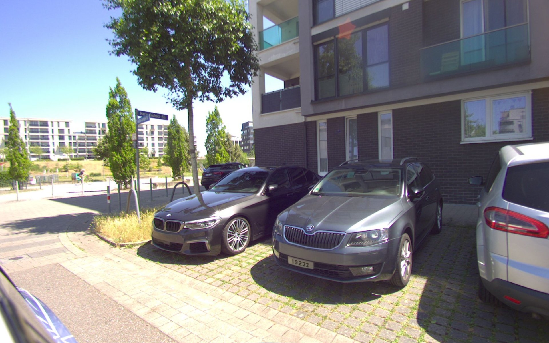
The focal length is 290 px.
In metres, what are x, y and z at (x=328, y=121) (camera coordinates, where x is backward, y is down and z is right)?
(-11.17, -1.88, 2.27)

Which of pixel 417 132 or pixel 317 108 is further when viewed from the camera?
pixel 317 108

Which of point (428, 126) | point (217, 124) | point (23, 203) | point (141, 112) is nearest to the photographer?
point (141, 112)

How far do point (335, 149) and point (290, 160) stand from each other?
2.16 metres

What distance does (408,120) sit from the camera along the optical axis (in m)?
9.33

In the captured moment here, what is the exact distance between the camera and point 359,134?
10.4m

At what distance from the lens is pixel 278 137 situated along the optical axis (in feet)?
41.9

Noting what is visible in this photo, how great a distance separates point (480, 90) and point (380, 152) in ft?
10.7

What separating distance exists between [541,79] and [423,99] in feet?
8.87

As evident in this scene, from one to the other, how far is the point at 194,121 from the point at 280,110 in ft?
17.8

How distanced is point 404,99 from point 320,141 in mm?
3561

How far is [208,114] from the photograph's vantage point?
90.3 feet

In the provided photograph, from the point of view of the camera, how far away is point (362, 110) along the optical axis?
10.2 m

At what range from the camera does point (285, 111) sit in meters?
12.4

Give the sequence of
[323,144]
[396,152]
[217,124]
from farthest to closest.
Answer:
[217,124], [323,144], [396,152]

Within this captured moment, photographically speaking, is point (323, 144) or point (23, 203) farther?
point (23, 203)

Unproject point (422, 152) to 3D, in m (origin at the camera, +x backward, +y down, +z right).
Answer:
(-9.12, -0.56, 4.85)

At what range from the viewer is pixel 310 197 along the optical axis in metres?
4.50

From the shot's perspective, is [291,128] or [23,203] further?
[23,203]

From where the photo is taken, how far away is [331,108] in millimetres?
10431

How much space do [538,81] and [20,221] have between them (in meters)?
15.1

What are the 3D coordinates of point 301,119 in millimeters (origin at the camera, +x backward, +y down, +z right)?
(-11923, -2056, 1295)

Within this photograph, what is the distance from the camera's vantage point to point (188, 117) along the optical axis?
798cm
